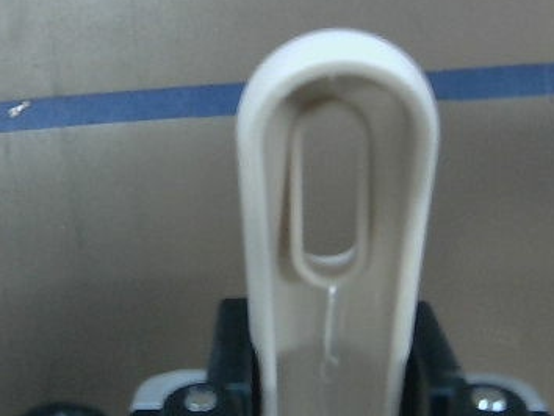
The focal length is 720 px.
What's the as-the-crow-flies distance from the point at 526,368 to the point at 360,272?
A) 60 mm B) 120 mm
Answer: B
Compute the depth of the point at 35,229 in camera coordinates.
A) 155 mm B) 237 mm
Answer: B
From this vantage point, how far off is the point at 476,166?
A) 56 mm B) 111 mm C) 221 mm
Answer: C
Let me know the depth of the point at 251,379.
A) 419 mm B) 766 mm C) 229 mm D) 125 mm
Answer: D
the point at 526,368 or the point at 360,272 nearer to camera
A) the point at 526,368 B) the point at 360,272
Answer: B
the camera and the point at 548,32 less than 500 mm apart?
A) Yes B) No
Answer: A
